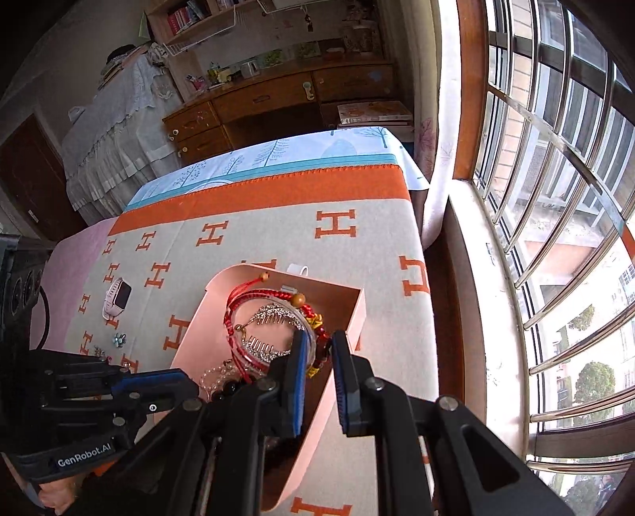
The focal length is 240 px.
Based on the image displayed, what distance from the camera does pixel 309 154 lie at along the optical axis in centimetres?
38.3

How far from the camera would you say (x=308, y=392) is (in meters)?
0.174

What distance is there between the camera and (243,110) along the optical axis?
91.1cm

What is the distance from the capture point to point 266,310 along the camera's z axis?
0.735 feet

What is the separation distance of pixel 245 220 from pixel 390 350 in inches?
9.62

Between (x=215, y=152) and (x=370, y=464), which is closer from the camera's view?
(x=370, y=464)

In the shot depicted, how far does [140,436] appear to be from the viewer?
173mm

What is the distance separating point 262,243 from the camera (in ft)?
0.930

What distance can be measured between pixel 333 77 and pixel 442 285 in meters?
0.952

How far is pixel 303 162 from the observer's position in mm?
370

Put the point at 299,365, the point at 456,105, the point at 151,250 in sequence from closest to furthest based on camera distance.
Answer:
1. the point at 299,365
2. the point at 151,250
3. the point at 456,105

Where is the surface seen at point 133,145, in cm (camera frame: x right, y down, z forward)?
(-106.6, -74.2, 95.0)

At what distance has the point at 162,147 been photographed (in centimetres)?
106.5

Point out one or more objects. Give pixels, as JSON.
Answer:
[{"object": "red bracelet", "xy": [254, 296]}]

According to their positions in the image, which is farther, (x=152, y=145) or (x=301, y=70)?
(x=152, y=145)

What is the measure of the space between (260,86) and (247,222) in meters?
0.910

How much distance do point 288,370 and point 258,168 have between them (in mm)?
387

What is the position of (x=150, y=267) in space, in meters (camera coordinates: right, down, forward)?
(-0.265, -0.010, 0.317)
